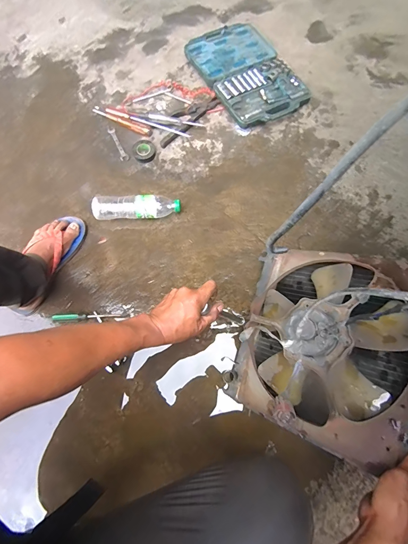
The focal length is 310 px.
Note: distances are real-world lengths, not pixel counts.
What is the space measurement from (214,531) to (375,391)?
0.304 m

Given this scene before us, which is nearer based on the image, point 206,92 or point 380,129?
point 380,129

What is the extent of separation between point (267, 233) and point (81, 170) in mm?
539

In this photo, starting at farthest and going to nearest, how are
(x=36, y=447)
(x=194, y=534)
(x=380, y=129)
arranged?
(x=36, y=447) → (x=194, y=534) → (x=380, y=129)

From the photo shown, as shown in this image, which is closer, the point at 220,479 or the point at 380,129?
the point at 380,129

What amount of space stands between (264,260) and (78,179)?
55.3 cm

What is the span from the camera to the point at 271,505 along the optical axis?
1.152ft

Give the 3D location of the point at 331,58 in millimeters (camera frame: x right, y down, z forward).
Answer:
(391, -655, 941)

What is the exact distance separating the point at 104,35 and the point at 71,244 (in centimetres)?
74.0

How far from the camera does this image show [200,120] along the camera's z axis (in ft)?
2.924

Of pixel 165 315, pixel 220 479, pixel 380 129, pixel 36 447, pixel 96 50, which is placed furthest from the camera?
pixel 96 50

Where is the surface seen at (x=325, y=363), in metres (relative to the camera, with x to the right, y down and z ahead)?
(0.192, 0.144, 0.482)

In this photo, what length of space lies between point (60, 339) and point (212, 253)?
0.478m

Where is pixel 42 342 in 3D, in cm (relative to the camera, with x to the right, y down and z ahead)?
(-17.4, 7.6, 32.9)

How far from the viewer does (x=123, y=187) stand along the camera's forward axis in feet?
2.769

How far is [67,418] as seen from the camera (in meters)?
0.679

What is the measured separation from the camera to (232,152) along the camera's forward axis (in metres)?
0.858

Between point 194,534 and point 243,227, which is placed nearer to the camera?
point 194,534

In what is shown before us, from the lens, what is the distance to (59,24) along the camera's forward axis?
1.023 metres

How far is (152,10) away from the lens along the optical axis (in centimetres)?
102.0

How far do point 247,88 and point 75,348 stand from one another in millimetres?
852

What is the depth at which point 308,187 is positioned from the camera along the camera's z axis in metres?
0.814

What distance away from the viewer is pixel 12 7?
104.0 centimetres
